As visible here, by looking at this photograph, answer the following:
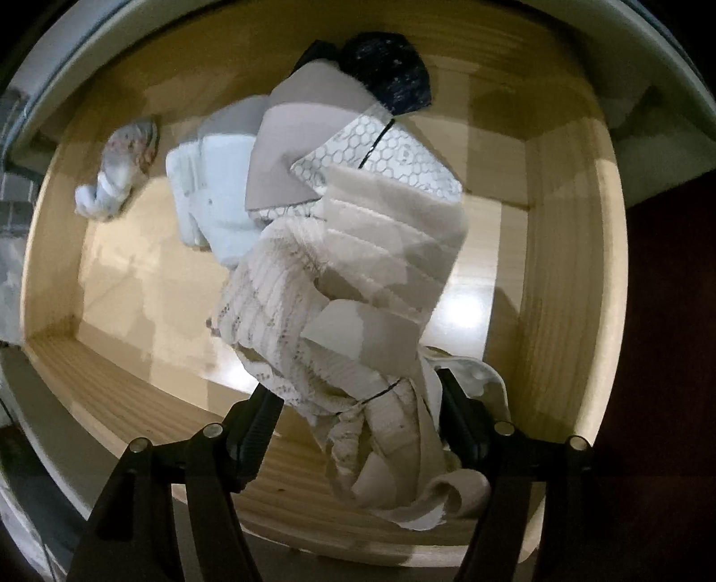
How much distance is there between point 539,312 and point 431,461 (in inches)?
3.65

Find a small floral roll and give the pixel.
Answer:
(125, 161)

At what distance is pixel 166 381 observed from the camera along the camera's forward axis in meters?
0.156

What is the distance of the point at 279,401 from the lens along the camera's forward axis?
9.2 centimetres

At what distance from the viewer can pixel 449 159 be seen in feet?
0.437

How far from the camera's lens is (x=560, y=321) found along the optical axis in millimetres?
98

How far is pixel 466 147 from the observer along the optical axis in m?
0.131

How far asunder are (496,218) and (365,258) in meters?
0.091

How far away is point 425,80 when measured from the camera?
0.121 meters

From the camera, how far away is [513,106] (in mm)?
126

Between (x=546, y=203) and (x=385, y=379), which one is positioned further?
(x=546, y=203)

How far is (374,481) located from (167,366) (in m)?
0.161

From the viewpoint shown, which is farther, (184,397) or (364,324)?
(184,397)

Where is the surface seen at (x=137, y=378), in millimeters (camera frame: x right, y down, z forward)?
(-173, 59, 161)

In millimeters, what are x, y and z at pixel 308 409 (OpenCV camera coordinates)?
(-16, 35, 87)

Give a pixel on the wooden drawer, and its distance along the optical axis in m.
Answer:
[560,268], 0.102 m

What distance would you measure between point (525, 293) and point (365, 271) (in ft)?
0.319

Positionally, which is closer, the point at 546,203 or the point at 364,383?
the point at 364,383

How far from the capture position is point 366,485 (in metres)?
0.071
